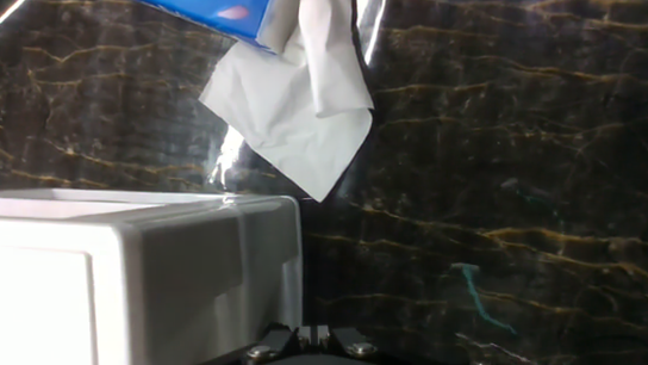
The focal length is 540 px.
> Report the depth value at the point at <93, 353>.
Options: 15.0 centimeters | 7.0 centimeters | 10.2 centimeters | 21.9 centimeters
21.9 centimeters
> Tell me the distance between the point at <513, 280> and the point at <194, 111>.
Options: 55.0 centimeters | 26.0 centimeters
26.0 centimeters
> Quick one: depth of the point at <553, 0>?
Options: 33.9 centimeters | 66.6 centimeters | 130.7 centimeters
33.9 centimeters
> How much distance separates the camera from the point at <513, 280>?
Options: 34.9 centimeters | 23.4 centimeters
34.9 centimeters
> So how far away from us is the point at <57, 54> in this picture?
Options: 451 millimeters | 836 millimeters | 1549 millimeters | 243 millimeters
451 millimeters
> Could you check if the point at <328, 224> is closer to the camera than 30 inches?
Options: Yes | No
Yes
